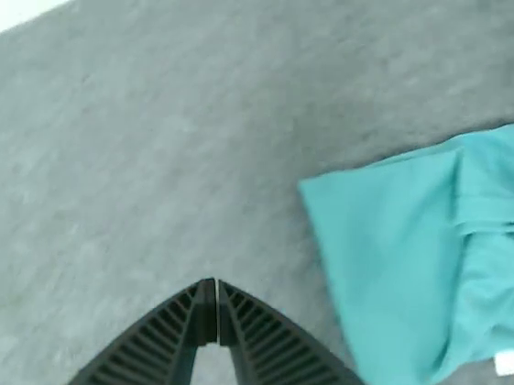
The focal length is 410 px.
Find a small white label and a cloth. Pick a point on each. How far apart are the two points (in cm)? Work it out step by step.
Small white label: pixel (508, 361), depth ~ 27.4 cm
Cloth: pixel (426, 231), depth ~ 27.7 cm
Offset in the image plane ~ 10.1 cm
Depth offset = 27.7 - 27.4 = 0.3 cm
Total distance = sqrt(offset in the image plane**2 + depth offset**2) = sqrt(10.1**2 + 0.3**2) = 10.1 cm
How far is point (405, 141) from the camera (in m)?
0.301
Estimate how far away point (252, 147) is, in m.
0.309
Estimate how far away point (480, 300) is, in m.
0.264
